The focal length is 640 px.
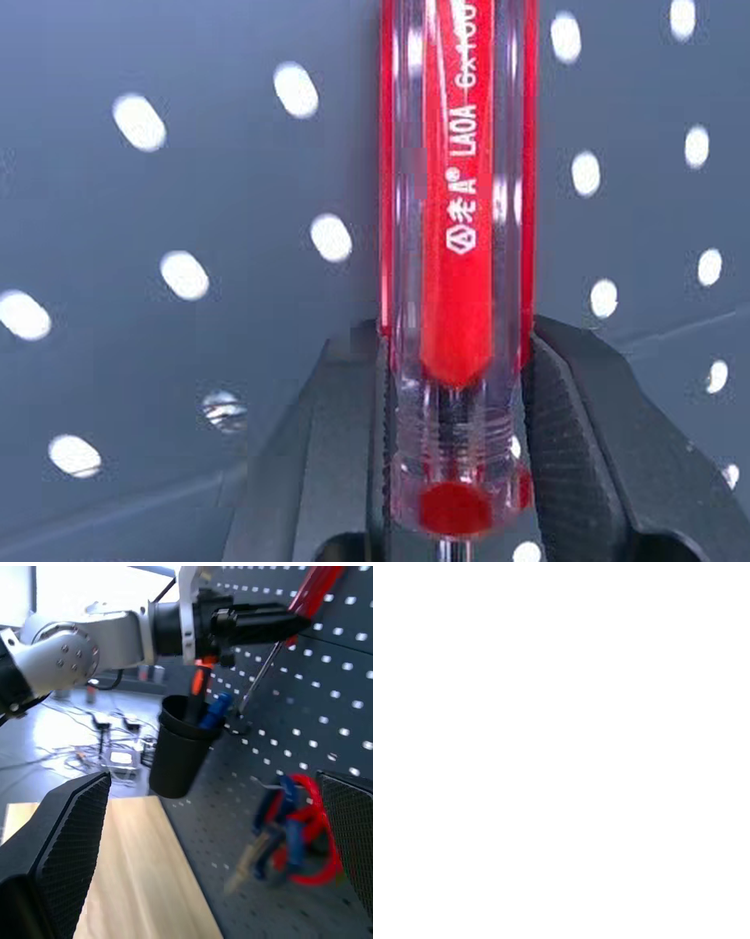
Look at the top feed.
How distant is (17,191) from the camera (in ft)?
0.317

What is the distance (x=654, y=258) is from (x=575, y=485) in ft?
0.217

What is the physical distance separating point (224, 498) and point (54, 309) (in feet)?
0.140

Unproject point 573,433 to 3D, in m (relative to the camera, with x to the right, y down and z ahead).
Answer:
(0.023, 0.017, 0.071)

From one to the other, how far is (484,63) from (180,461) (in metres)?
0.080

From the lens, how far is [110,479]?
107 millimetres

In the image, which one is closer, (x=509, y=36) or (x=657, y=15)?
(x=509, y=36)

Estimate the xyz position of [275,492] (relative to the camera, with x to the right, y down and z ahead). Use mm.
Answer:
(-10, 21, 63)

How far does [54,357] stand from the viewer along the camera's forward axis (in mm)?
102

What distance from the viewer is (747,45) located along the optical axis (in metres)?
0.117

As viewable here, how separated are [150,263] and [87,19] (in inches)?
1.46

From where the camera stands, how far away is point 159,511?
4.33 inches

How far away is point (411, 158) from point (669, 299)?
0.224 feet

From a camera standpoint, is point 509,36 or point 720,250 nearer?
point 509,36

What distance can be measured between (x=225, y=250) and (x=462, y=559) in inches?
2.51

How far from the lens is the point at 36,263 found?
99mm

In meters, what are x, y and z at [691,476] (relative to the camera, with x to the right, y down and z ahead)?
(0.032, 0.020, 0.062)

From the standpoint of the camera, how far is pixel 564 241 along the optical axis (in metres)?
0.116

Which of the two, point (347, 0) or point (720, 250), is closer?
point (347, 0)

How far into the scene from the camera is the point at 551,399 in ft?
0.268

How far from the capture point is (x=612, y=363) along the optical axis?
0.080 metres
